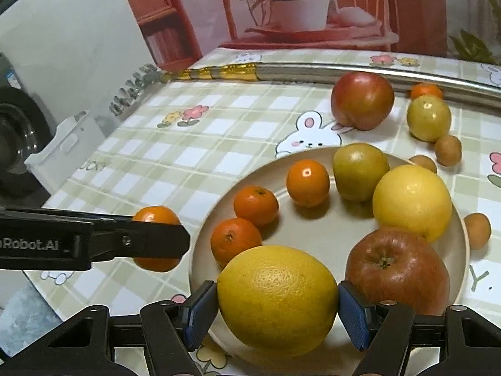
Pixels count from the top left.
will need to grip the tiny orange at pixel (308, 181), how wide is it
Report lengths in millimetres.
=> 35 millimetres
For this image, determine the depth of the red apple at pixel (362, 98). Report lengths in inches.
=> 11.6 inches
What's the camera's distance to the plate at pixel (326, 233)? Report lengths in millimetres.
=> 249 millimetres
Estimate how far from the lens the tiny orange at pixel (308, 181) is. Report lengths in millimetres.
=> 250 millimetres
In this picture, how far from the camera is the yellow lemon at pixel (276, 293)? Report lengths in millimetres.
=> 119 millimetres
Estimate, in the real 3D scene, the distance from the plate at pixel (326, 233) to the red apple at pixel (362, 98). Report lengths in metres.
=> 0.144 metres
